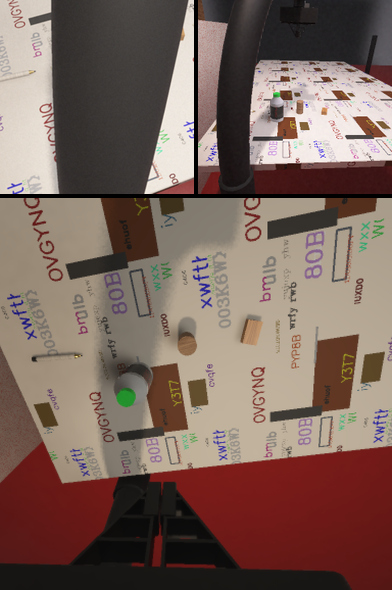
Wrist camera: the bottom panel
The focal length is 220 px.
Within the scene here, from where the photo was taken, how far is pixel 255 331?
0.445 meters

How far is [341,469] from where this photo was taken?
1409mm

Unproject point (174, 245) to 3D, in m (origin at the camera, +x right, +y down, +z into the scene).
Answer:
(-0.041, -0.264, 0.397)

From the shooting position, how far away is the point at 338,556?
1712 millimetres

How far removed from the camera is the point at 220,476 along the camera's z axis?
1386mm

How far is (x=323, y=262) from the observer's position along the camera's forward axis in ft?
1.399

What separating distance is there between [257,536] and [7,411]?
1664 mm

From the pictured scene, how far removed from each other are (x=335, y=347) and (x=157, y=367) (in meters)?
0.366

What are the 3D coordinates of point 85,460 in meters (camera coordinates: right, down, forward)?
(-0.290, 0.174, 0.557)

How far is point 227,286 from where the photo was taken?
429 mm

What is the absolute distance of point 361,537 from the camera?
164.3 cm

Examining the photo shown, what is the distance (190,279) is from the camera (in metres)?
0.419

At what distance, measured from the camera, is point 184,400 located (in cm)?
51.1

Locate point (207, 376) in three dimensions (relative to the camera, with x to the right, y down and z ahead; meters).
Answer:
(0.023, -0.039, 0.493)

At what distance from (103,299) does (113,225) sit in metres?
0.124

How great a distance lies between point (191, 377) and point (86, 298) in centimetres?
26.3

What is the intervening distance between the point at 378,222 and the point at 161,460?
2.052ft
